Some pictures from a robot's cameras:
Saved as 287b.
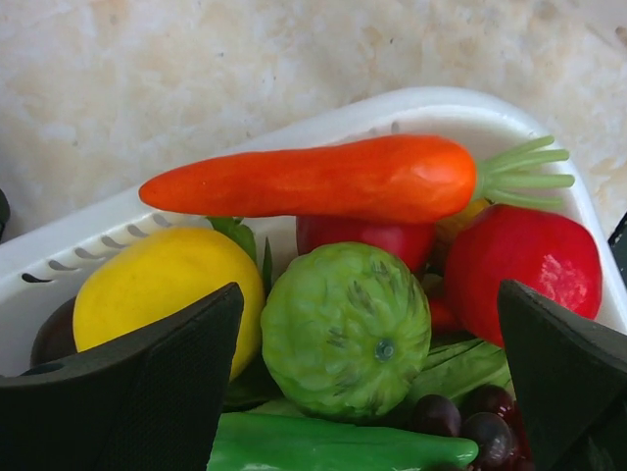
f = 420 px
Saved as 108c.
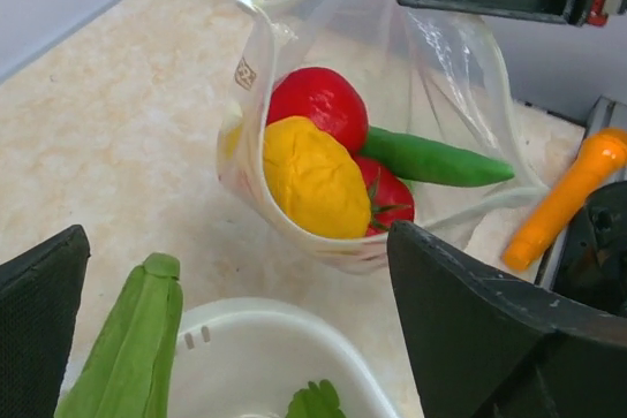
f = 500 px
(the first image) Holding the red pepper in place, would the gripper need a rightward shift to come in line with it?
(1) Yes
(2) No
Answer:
1
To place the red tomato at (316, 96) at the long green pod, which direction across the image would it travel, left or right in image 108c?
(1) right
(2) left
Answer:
1
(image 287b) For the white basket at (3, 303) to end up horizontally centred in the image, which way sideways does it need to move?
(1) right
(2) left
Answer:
1
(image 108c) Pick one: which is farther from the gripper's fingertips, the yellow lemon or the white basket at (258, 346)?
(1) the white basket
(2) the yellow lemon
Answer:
1
